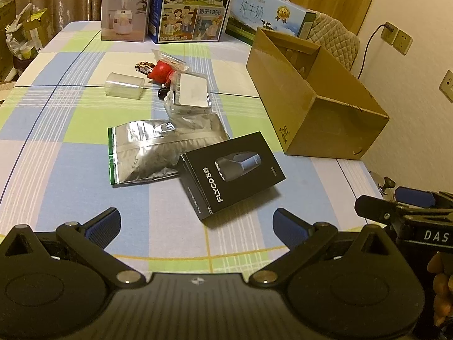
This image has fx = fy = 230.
distance camera to the small toy car located at (145, 67) = 0.498 metres
Distance (the black FLYCO box located at (219, 174), the small toy car located at (145, 67)) = 0.346 metres
camera depth of the black FLYCO box located at (219, 174) = 0.275 metres
required jaw opening for the black FLYCO box located at (219, 174) = 0.077 metres
